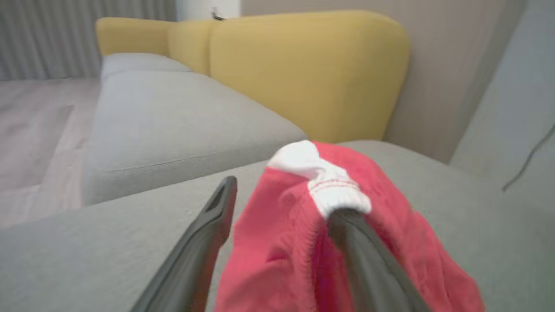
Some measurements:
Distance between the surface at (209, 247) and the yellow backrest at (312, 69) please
approx. 0.694 m

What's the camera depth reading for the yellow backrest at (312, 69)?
approx. 0.666 m

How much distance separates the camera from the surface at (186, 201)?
approx. 0.265 m

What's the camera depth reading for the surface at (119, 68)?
approx. 1.301 m

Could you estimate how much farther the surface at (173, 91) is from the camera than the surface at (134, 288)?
approx. 0.617 m

